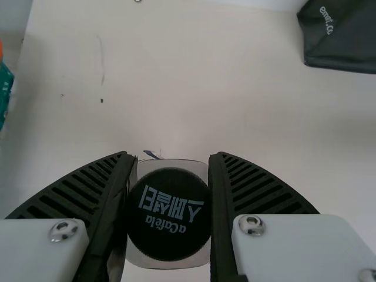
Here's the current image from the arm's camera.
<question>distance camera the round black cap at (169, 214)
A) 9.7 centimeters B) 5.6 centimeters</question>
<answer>A</answer>
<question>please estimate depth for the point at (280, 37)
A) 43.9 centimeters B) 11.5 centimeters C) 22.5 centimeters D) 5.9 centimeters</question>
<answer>A</answer>
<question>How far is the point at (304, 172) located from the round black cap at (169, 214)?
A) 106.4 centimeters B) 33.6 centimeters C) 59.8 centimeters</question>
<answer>B</answer>
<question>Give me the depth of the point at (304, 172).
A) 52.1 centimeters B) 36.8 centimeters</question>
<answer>B</answer>
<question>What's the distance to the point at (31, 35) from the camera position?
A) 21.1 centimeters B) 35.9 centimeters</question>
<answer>B</answer>
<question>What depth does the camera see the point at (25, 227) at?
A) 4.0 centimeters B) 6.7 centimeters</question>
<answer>B</answer>
